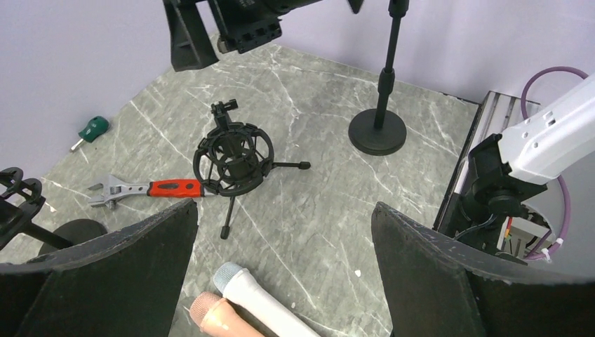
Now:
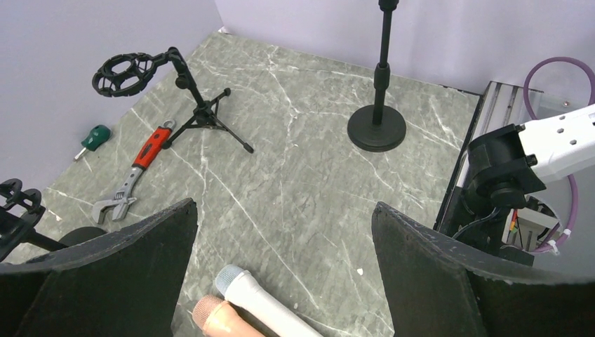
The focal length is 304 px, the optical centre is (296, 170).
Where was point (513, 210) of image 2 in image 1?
[509, 218]
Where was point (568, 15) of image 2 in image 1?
[568, 31]
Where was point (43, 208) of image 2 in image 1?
[43, 199]
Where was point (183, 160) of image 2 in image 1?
[182, 155]
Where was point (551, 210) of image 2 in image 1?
[544, 219]
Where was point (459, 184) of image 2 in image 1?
[457, 191]
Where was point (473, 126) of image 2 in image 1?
[472, 134]
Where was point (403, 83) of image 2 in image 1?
[405, 88]
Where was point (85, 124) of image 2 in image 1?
[83, 115]
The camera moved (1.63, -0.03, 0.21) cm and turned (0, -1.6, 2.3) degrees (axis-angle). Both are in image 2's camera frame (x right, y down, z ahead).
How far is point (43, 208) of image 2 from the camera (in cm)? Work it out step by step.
Match in image 1: (43, 199)
Lens distortion: small
Without the rotation = (43, 199) rotated by (0, 1.6, -2.3) degrees = (58, 208)
Disparity in x = 58 - 43 = 15 px
Pixels from centre = 58 - 296 = -238 px
Depth = (focal length × move right - pixels from centre × move ahead) / disparity = (304 × 1.63 - (-238) × 0.21) / 15 = (495.52 - (-49.98)) / 15 = 545.5 / 15 = 36.4 cm
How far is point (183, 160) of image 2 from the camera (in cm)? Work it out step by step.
Match in image 1: (182, 155)
Lens distortion: small
Without the rotation = (182, 155) rotated by (0, 1.6, -2.3) degrees = (191, 160)
Disparity in x = 191 - 183 = 8 px, too small to triangulate
Estimated depth ≈ 61.1 cm
